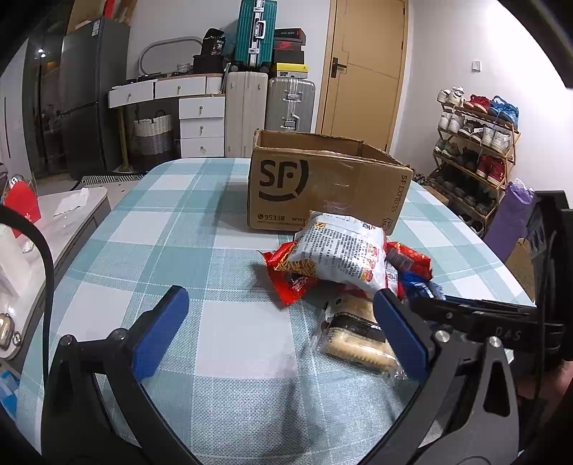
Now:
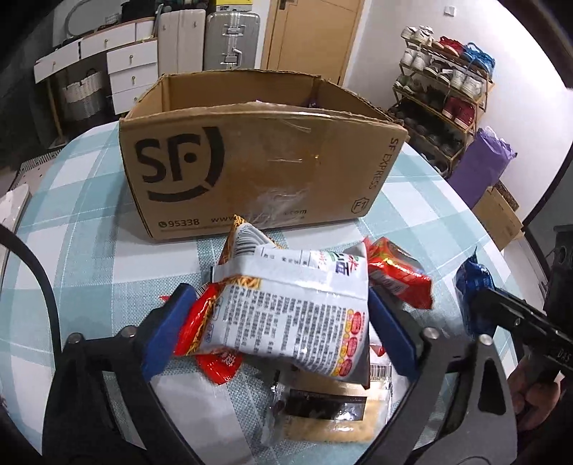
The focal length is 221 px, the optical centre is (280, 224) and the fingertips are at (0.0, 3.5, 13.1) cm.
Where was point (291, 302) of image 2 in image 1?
[340, 234]
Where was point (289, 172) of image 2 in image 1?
[341, 192]
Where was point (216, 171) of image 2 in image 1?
[302, 185]
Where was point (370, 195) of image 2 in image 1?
[392, 216]
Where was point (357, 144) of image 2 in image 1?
[379, 178]
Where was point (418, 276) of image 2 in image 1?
[419, 254]
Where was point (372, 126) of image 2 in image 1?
[388, 167]
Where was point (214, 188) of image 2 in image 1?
[299, 196]
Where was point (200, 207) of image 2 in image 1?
[287, 208]
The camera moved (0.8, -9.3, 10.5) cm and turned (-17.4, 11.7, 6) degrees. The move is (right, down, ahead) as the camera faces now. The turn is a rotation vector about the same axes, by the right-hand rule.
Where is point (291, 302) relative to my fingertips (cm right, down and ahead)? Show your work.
Match in image 1: (340, 234)
Lens distortion: small
Without the rotation = (340, 234) rotated by (17.4, -11.7, -6) degrees = (292, 162)
Shift in y = 162 - 302 = -140 px
Pixels from centre = 162 - 224 = -62 px
Depth = (focal length · move down - pixels from centre · move ahead) / shift = (221 · (-9.3) - (-62) · 10.5) / (-140) = (-2055.3 - (-651)) / (-140) = -1404.3 / (-140) = 10.0 cm
Right of the camera = (x - centre x) · depth / focal length = (291 - 280) · 10.0 / 221 = 0.5 cm
Down from the camera = (y - centre y) · depth / focal length = (302 - 224) · 10.0 / 221 = 3.5 cm
From the fingertips = (right, down, depth) - fingertips = (0.5, 3.5, 10.0) - (0.0, 3.5, 13.1) = (0.5, 0.0, -3.1) cm
Between the fingers? maybe
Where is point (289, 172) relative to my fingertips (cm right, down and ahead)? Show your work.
Match in image 1: (341, 192)
Lens distortion: small
Without the rotation = (341, 192) rotated by (17.4, -11.7, -6) degrees = (290, 116)
Shift in y = 116 - 172 = -56 px
Pixels from centre = 116 - 224 = -108 px
Depth = (focal length · move down - pixels from centre · move ahead) / shift = (221 · (-9.3) - (-108) · 10.5) / (-56) = (-2055.3 - (-1134)) / (-56) = -921.3 / (-56) = 16.5 cm
Right of the camera = (x - centre x) · depth / focal length = (289 - 280) · 16.5 / 221 = 0.7 cm
Down from the camera = (y - centre y) · depth / focal length = (172 - 224) · 16.5 / 221 = -3.9 cm
From the fingertips = (right, down, depth) - fingertips = (0.7, -3.9, 16.5) - (0.0, 3.5, 13.1) = (0.7, -7.4, 3.4) cm
Between the fingers? no
